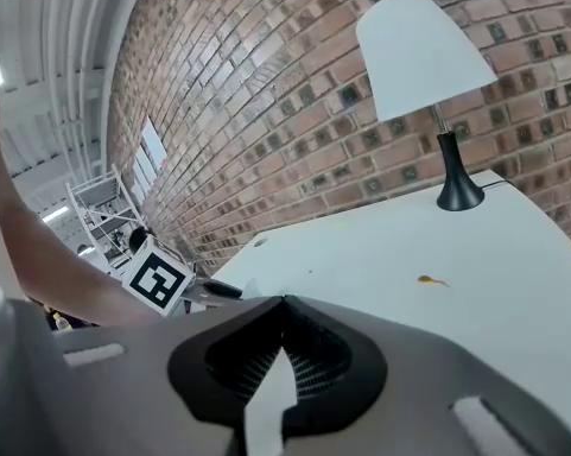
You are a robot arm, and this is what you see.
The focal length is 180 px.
<question>Does this frame include the orange crumb?</question>
<answer>Yep.</answer>
